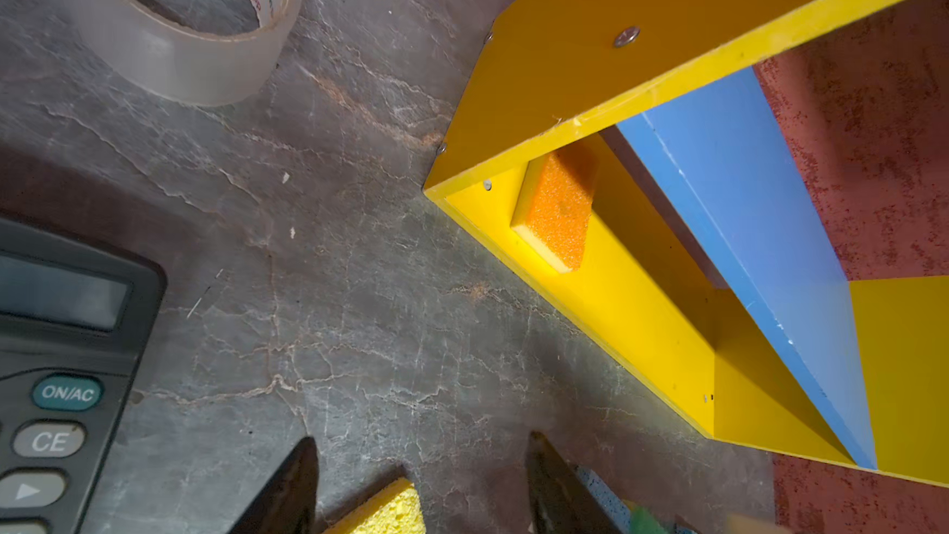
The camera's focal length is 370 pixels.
[request] I'm teleoperating. How do I nudge the gripper in its own frame to get to the calculator?
(A) right: 0.12 metres, up: 0.02 metres and forward: 0.04 metres
(B) left: 0.12 metres, up: 0.02 metres and forward: 0.04 metres
[reply] (B)
[request] gripper axis vs the orange sponge located at x=555, y=201: inside 0.048 metres?
(A) No
(B) Yes
[reply] (A)
[request] Quick one: depth of the orange sponge located at x=555, y=201?
(A) 0.14 metres
(B) 0.30 metres
[reply] (B)
